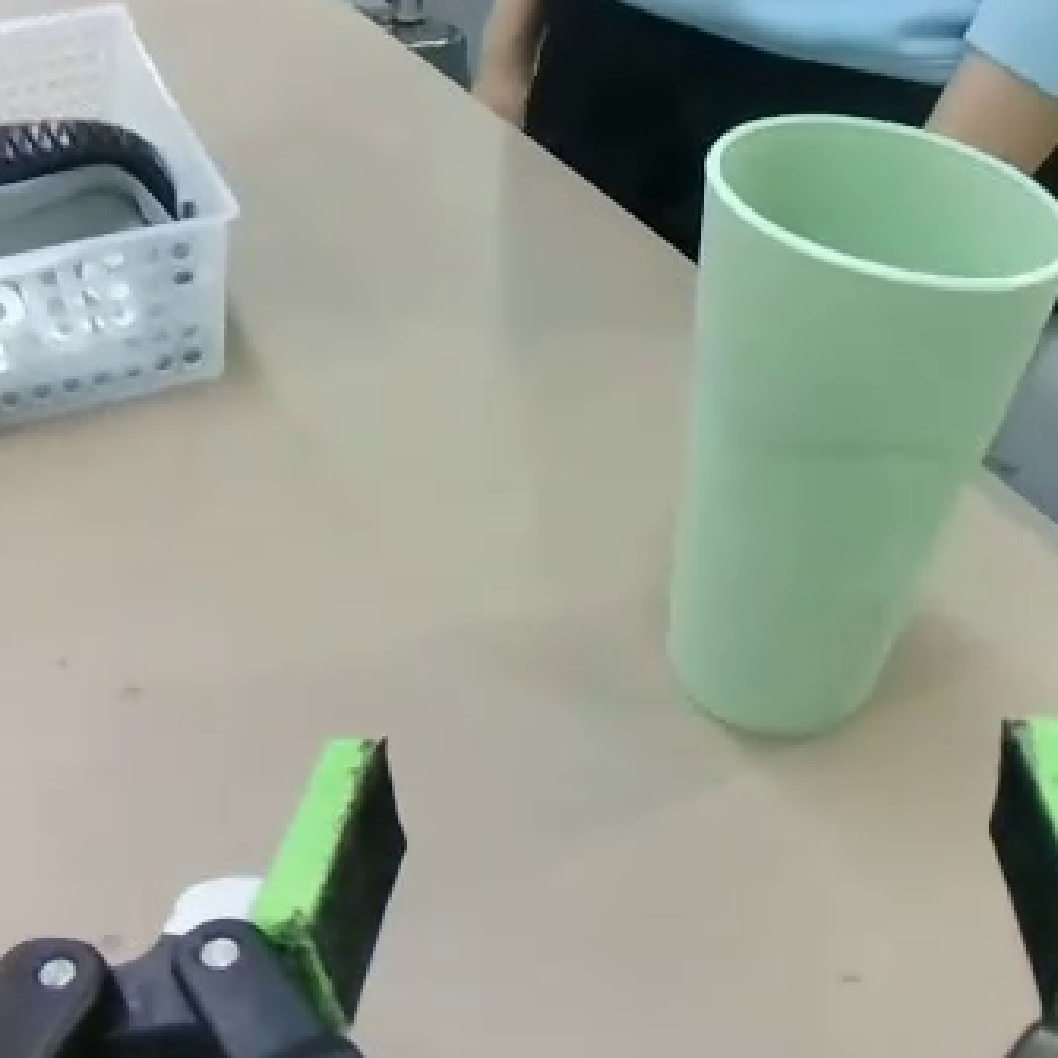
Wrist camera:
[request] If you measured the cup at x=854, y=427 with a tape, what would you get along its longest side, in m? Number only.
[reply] 0.165
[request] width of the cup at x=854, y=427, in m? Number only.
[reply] 0.074
